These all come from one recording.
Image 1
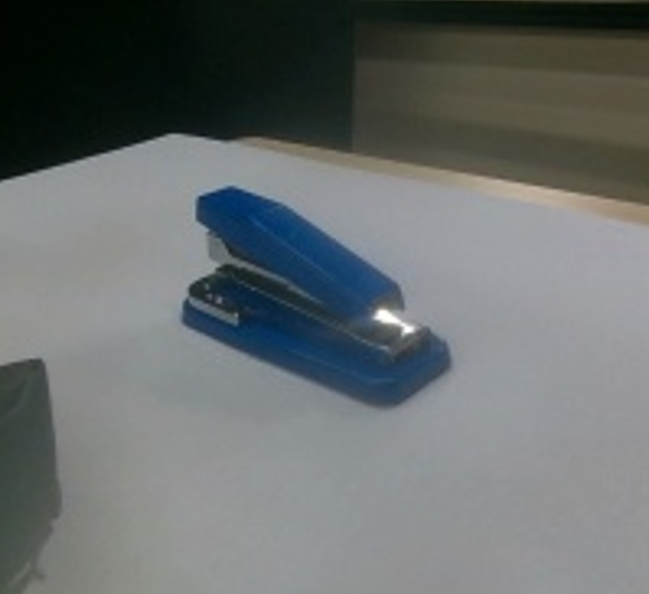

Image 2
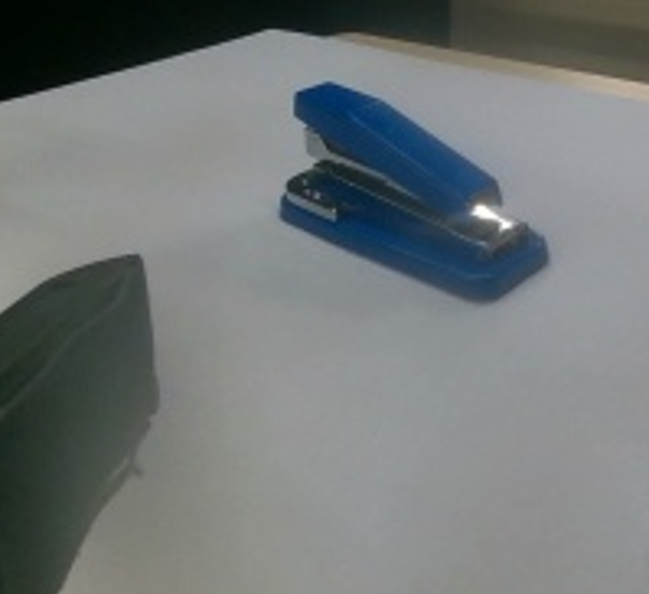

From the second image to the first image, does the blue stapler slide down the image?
yes
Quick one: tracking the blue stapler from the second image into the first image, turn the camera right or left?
left
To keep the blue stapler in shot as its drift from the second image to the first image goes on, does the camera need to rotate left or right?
left
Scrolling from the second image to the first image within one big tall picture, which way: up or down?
up
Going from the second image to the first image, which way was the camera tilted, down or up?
up
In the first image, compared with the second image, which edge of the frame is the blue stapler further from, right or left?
right
